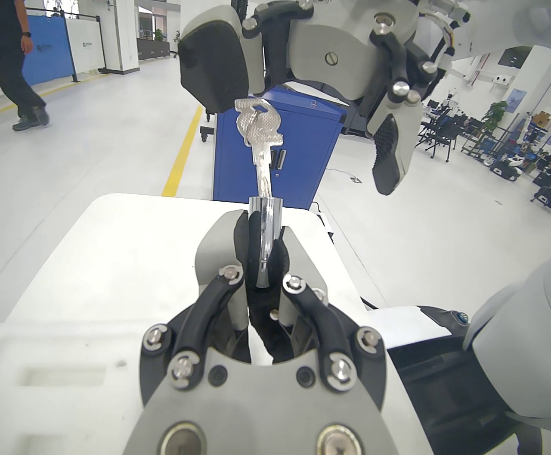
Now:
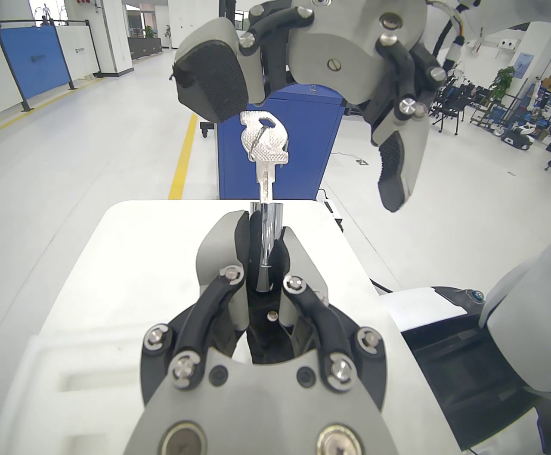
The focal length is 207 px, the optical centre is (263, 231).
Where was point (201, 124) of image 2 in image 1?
[201, 128]
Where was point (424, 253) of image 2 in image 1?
[411, 272]
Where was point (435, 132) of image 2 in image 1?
[427, 157]
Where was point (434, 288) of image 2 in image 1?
[419, 307]
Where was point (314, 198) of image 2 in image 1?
[308, 209]
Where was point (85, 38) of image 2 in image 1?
[94, 33]
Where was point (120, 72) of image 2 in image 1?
[126, 70]
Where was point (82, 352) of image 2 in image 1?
[47, 345]
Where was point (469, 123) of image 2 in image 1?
[460, 151]
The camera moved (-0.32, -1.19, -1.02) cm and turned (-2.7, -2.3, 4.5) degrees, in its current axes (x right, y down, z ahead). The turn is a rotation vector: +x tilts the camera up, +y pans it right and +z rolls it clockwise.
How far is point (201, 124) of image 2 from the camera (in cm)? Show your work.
Match in image 1: (201, 128)
Lens distortion: small
With the camera's turn undone = (201, 128) rotated by (2.7, 2.3, -4.5) degrees = (200, 122)
Parallax in y = 122 - 124 = -2 px, too small to triangulate
Depth by eye ≈ 240.9 cm
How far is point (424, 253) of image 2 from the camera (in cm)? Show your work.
Match in image 1: (411, 272)
Lens distortion: too large to triangulate
Depth by eye ≈ 150.6 cm
